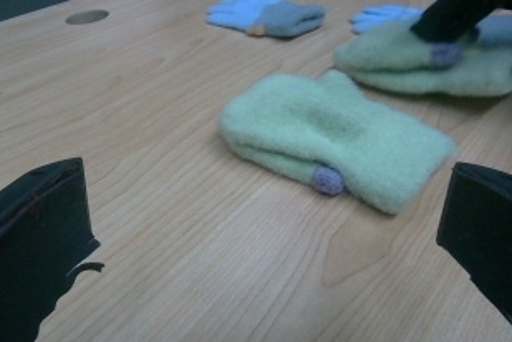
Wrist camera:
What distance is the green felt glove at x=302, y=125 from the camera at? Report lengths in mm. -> about 190 millimetres
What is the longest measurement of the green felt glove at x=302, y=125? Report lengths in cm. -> about 10.5 centimetres
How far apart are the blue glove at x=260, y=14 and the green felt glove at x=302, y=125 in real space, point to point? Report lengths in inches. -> about 8.0 inches
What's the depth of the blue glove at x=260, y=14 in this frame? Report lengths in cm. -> about 35.1 centimetres
